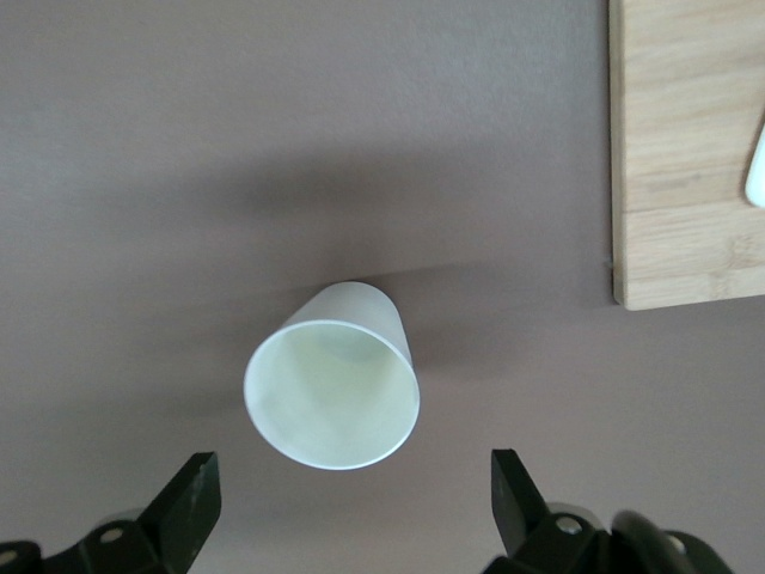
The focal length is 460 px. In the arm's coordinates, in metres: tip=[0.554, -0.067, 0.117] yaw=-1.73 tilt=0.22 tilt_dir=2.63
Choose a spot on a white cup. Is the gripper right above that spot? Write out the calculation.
White cup: pixel (330, 383)
Where the gripper would land: (380, 325)
Offset right in the image ≈ -0.025 m
Offset up in the image ≈ -0.022 m
Image right, in the arm's axes = (cos(yaw), sin(yaw)) = (cos(-1.73), sin(-1.73)) = (-0.159, -0.987)
Image up, in the arm's axes = (-sin(yaw), cos(yaw)) = (0.987, -0.159)
Move = offset right * image right + offset up * image up = -0.025 * (-0.159, -0.987) + (-0.022) * (0.987, -0.159) = (-0.018, 0.028) m
Goal = tip + move = (0.554, -0.067) + (-0.018, 0.028) = (0.536, -0.039) m
Length of the move = sqrt((-0.018)^2 + 0.028^2) = 0.033 m
Lined up (within 0.02 m)? 0.033 >= 0.02, so no
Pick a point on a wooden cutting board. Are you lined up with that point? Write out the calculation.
Wooden cutting board: pixel (686, 56)
Where the gripper would land: (380, 325)
Offset right in the image ≈ 0.142 m
Offset up in the image ≈ 0.142 m
Image right, in the arm's axes = (cos(yaw), sin(yaw)) = (cos(-1.73), sin(-1.73)) = (-0.159, -0.987)
Image up, in the arm's axes = (-sin(yaw), cos(yaw)) = (0.987, -0.159)
Move = offset right * image right + offset up * image up = 0.142 * (-0.159, -0.987) + 0.142 * (0.987, -0.159) = (0.118, -0.163) m
Goal = tip + move = (0.554, -0.067) + (0.118, -0.163) = (0.672, -0.230) m
Length of the move = sqrt(0.118^2 + (-0.163)^2) = 0.201 m
Lined up (within 0.02 m)? 0.201 >= 0.02, so no
